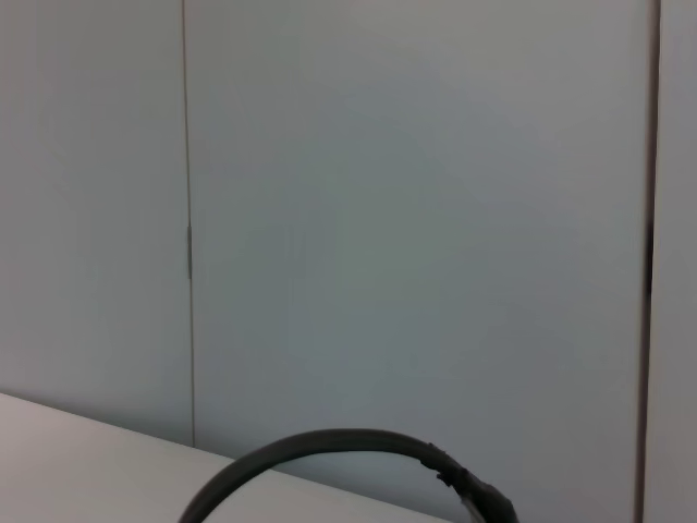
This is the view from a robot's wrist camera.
<question>Distance of the surface at [346, 420] relative to the surface at [243, 315]?
[1] 0.13 m
[2] 0.08 m</question>
<answer>1</answer>
<question>Need depth of the surface at [227, 140] from the camera.
[1] 0.31 m
[2] 0.57 m
[3] 1.05 m
[4] 0.17 m</question>
<answer>2</answer>
<question>Is the surface at [346, 420] nearer to the point the photo was taken from than the surface at [538, 136]?
[1] Yes
[2] No</question>
<answer>2</answer>
<question>The surface at [205, 108] — depth?
[1] 2.46 m
[2] 1.20 m
[3] 0.58 m
[4] 0.28 m</question>
<answer>3</answer>
<question>Find the depth of the surface at [237, 374].
[1] 0.59 m
[2] 0.33 m</question>
<answer>1</answer>
<question>Estimate how far from the lens the surface at [243, 315] is.
[1] 0.33 m
[2] 0.58 m</question>
<answer>2</answer>
<question>Depth reading at the surface at [323, 387]?
[1] 0.33 m
[2] 0.89 m
[3] 0.54 m
[4] 0.20 m</question>
<answer>3</answer>
